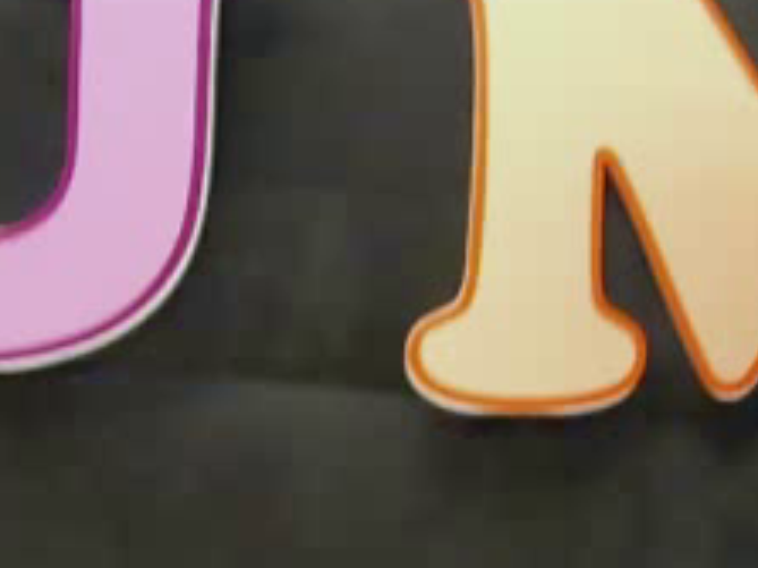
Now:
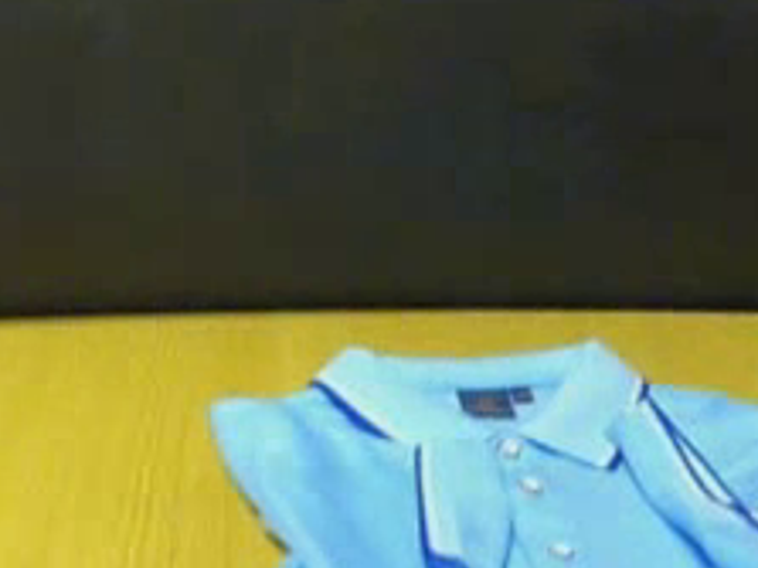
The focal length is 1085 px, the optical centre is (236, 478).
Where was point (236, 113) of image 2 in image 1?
out of view
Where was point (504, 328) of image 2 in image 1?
out of view
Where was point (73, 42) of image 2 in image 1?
out of view
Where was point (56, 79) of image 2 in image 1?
out of view
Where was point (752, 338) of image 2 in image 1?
out of view
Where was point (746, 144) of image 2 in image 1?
out of view
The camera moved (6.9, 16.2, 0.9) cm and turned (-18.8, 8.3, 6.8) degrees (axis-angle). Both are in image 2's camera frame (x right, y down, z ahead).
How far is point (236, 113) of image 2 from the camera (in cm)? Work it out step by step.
Same point in image 1: out of view, so can't triangulate
Estimated depth ≈ 55.3 cm
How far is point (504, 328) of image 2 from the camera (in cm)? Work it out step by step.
Same point in image 1: out of view, so can't triangulate
Estimated depth ≈ 60.4 cm
